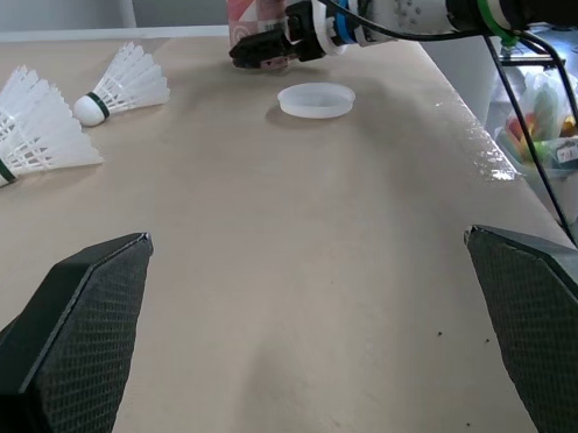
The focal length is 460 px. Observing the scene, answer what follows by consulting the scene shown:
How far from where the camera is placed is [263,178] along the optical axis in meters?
0.307

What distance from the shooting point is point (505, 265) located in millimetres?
88

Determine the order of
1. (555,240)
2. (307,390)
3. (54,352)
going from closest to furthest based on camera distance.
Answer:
(54,352), (307,390), (555,240)

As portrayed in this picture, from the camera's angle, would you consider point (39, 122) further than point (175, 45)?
No

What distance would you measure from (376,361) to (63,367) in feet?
0.448

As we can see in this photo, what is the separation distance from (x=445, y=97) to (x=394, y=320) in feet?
1.017

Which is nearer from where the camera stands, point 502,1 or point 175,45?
point 502,1

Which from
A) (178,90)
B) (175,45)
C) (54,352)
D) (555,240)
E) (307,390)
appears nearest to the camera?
(54,352)

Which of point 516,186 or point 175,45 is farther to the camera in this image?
point 175,45

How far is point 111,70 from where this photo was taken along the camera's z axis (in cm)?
40.2

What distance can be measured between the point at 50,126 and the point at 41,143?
19mm

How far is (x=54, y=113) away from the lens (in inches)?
13.05

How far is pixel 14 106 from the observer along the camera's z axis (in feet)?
1.130

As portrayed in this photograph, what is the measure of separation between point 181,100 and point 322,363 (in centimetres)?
34.0

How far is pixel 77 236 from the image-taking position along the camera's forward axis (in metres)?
0.255

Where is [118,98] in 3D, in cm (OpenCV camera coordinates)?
(-15.1, -10.5, 39.9)

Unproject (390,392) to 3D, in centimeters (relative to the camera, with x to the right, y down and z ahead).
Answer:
(3.7, 6.3, 16.6)

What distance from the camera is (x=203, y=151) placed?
345 millimetres

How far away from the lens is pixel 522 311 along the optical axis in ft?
0.266

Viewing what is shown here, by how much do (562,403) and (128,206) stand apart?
25.6cm

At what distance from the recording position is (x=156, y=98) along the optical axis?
0.424 m

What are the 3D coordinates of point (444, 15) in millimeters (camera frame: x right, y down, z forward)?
(131, -170, 382)

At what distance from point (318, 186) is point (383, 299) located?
10.8 centimetres
